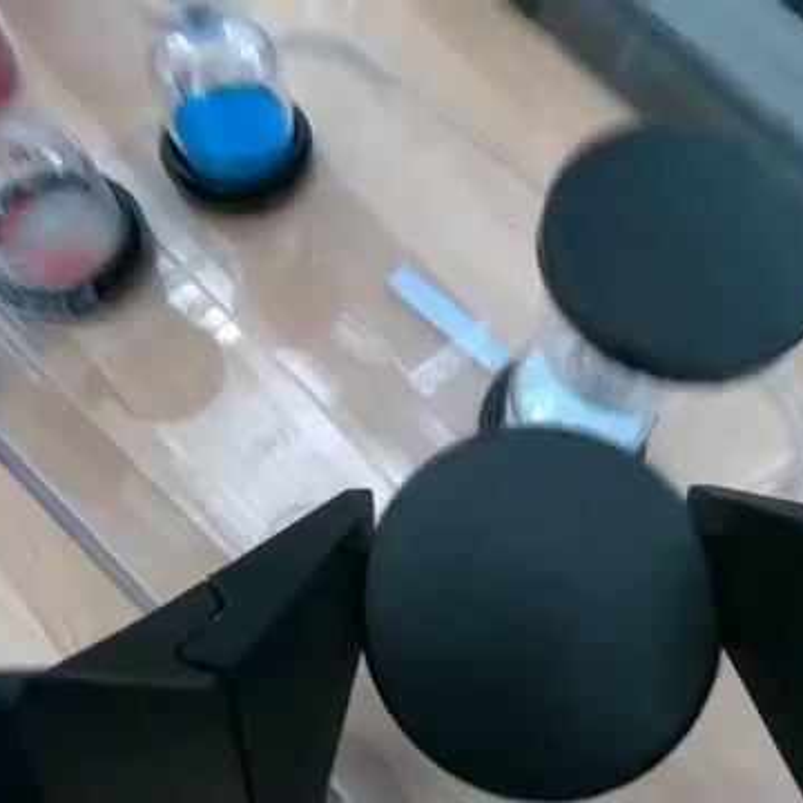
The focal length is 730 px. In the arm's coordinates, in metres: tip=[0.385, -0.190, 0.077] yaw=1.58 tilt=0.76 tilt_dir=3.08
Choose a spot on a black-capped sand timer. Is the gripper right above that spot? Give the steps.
Black-capped sand timer: at (543, 607)
Going straight down, the gripper lands at: (541, 522)
Gap right in the picture ≈ -0.004 m
Gap up in the picture ≈ -0.015 m
Picture right, in the arm's axes = (cos(yaw), sin(yaw)) = (cos(1.58), sin(1.58)) = (-0.009, 1.000)
Picture up, in the arm's axes = (-sin(yaw), cos(yaw)) = (-1.000, -0.009)
Move = gap right × picture right + gap up × picture up = -0.004 × (-0.009, 1.000) + (-0.015) × (-1.000, -0.009) = (0.015, -0.004) m
New position = tip + move = (0.385, -0.190) + (0.015, -0.004) = (0.400, -0.194) m
Length of the move = √(0.015² + (-0.004)²) = 0.016 m
Lined up (within 0.02 m)? 0.016 < 0.02, so yes
